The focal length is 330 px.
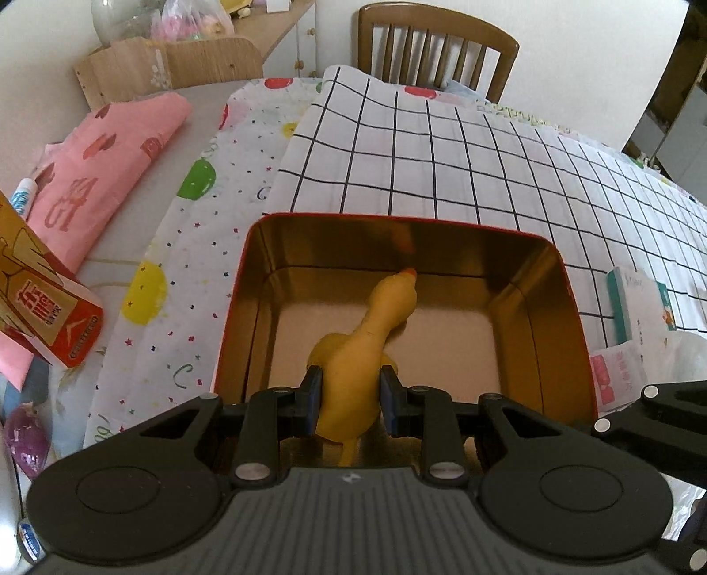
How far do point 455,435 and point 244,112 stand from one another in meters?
0.365

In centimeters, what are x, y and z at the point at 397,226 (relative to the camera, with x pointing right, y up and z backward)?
(2.6, 3.7, -17.9)

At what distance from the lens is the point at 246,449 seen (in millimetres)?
67

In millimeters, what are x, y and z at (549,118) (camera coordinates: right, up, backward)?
(741, 652, -937)

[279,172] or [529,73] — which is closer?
[279,172]

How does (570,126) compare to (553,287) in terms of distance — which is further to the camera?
(570,126)

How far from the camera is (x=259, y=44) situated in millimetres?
407

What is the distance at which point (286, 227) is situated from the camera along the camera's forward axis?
0.585 feet

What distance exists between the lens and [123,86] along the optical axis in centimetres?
34.9

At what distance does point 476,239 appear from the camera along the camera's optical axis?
18.3cm

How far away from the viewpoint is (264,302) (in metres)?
0.192

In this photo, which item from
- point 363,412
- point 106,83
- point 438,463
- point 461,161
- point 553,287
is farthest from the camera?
point 106,83

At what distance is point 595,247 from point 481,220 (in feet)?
0.431

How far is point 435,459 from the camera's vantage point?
63 millimetres

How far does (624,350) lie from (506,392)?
0.369ft

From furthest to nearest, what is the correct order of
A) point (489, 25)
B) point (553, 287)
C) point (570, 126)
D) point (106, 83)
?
1. point (570, 126)
2. point (489, 25)
3. point (106, 83)
4. point (553, 287)

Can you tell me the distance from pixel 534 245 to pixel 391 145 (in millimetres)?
182

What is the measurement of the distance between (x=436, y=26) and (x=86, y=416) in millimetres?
1052

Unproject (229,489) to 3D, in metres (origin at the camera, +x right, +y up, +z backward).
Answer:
(-0.024, -0.038, -0.053)

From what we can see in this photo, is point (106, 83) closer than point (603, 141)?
Yes

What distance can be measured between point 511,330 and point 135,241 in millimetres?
302

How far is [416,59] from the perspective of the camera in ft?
2.639

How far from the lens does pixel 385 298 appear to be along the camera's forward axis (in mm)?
175
